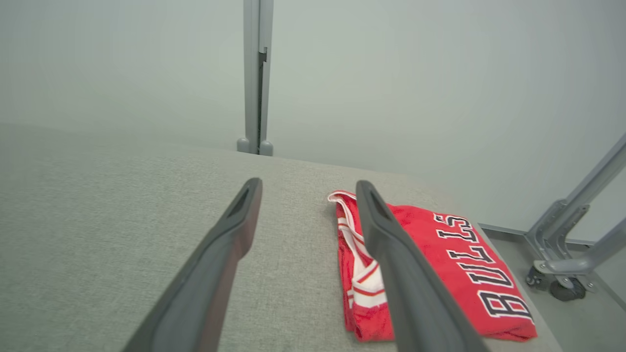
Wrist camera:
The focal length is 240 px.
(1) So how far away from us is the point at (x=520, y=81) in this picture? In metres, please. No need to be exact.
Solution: 0.57 metres
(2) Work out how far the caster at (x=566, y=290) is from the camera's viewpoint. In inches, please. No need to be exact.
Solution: 25 inches
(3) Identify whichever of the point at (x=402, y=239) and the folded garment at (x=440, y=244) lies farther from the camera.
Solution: The folded garment at (x=440, y=244)
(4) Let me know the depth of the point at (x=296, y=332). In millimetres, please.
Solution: 204 millimetres
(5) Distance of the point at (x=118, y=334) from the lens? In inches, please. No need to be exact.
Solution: 7 inches
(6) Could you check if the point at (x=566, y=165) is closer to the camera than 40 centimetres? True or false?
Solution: False
